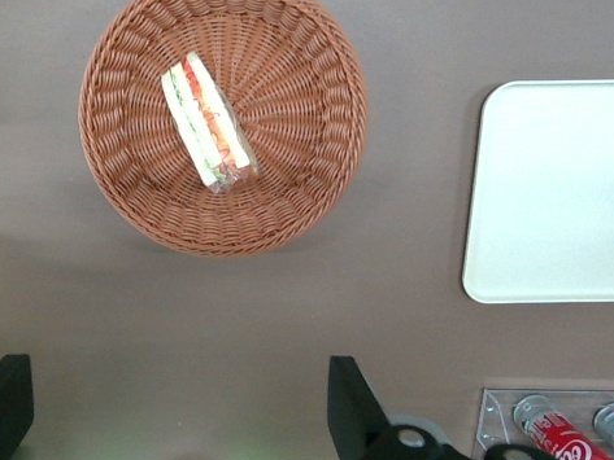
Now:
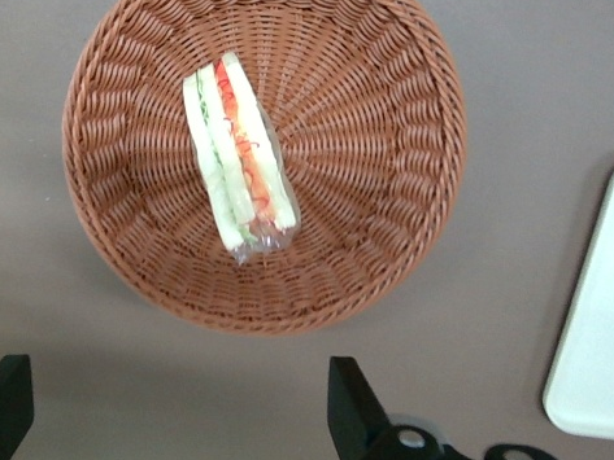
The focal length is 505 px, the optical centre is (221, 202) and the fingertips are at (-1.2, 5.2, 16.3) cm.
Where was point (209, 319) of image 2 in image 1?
[203, 248]
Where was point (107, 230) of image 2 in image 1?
[120, 192]
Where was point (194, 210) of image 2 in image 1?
[181, 172]
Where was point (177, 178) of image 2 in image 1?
[166, 149]
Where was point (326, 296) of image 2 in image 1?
[286, 220]
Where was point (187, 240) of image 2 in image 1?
[180, 195]
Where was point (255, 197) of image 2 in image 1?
[220, 149]
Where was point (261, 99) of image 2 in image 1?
[219, 82]
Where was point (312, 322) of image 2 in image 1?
[278, 240]
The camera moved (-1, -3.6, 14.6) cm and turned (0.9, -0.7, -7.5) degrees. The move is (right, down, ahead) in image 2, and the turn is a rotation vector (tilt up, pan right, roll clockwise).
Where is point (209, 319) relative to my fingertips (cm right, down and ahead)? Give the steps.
Same point in image 1: (203, 248)
Lens distortion: small
With the camera's turn undone = (203, 248) rotated by (-0.9, 0.7, 7.5) degrees = (203, 254)
Shift in y = 254 - 319 = -65 px
Pixels from centre = 254 - 202 = 52 px
Depth = (focal length × move down - pixels from centre × move ahead) / shift = (505 × (-3.6) - 52 × 14.6) / (-65) = (-1818 - 759.2) / (-65) = -2577.2 / (-65) = 39.6 cm
Right of the camera = (x - centre x) × depth / focal length = (209 - 221) × 39.6 / 505 = -0.9 cm
Down from the camera = (y - centre y) × depth / focal length = (319 - 202) × 39.6 / 505 = 9.2 cm
From the fingertips = (right, down, depth) - fingertips = (-0.9, 9.2, 39.6) - (-1.2, 5.2, 16.3) = (0.3, 4.0, 23.3) cm
Is that point where the fingertips would close? no
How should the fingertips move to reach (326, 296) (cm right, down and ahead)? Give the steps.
Same point in image 1: (286, 220)
Lens distortion: small
With the camera's turn undone = (286, 220) rotated by (-0.9, 0.7, 7.5) degrees = (289, 237)
Shift in y = 237 - 296 = -59 px
Pixels from centre = 237 - 202 = 35 px
Depth = (focal length × move down - pixels from centre × move ahead) / shift = (505 × (-3.6) - 35 × 14.6) / (-59) = (-1818 - 511) / (-59) = -2329 / (-59) = 39.5 cm
Right of the camera = (x - centre x) × depth / focal length = (326 - 221) × 39.5 / 505 = 8.2 cm
Down from the camera = (y - centre y) × depth / focal length = (296 - 202) × 39.5 / 505 = 7.4 cm
From the fingertips = (right, down, depth) - fingertips = (8.2, 7.4, 39.5) - (-1.2, 5.2, 16.3) = (9.4, 2.2, 23.2) cm
Is that point where the fingertips would close? no
